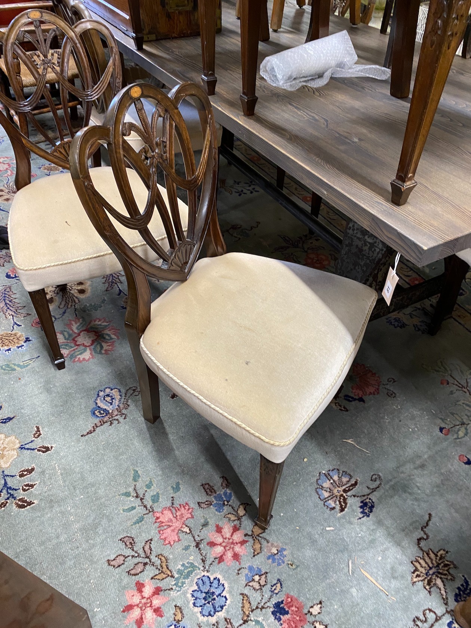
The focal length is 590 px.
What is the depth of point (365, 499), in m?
1.454
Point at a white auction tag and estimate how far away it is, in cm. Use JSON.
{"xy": [390, 282], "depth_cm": 129.0}
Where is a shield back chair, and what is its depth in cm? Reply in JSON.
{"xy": [220, 296], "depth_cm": 134.6}
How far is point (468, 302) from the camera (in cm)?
202.2
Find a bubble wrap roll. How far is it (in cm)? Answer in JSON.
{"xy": [317, 63], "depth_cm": 165.8}
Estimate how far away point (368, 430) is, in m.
1.603
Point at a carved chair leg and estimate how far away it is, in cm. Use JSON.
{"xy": [144, 378], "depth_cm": 144.4}
